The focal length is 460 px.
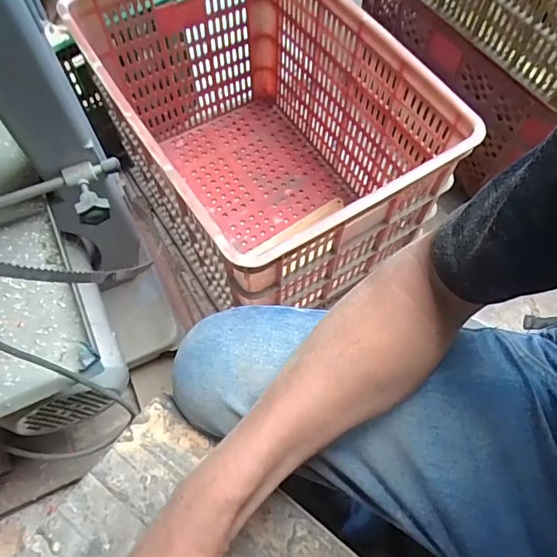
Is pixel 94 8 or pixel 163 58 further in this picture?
pixel 163 58

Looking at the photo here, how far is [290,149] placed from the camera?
110.1cm

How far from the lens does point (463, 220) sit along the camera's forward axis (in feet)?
0.997

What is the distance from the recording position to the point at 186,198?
0.586m

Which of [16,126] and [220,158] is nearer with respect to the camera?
[16,126]

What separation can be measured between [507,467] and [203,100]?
1032mm

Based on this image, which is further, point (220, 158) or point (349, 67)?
point (220, 158)

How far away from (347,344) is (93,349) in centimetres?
31.5

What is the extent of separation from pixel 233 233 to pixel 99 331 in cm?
43.4

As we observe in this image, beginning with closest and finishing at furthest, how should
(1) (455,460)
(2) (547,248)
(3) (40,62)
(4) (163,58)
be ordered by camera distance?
(2) (547,248) < (1) (455,460) < (3) (40,62) < (4) (163,58)

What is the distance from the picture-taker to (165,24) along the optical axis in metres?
0.923

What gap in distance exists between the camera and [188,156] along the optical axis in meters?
1.106

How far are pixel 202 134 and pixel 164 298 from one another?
1.579ft

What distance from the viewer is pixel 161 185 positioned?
2.442 feet

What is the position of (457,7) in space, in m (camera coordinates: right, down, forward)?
(0.344, -0.521, 0.864)

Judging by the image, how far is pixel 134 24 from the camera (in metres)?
0.890

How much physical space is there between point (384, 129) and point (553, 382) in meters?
0.609

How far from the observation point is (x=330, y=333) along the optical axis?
325 millimetres

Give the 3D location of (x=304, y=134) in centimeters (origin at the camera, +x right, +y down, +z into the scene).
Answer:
(6.6, -35.0, 111.3)

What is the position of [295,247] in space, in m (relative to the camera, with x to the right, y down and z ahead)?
(0.022, -0.039, 0.563)

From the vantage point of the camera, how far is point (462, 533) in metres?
0.338

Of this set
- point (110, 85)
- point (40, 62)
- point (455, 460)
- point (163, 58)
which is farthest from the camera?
point (163, 58)

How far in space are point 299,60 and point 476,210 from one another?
33.95 inches
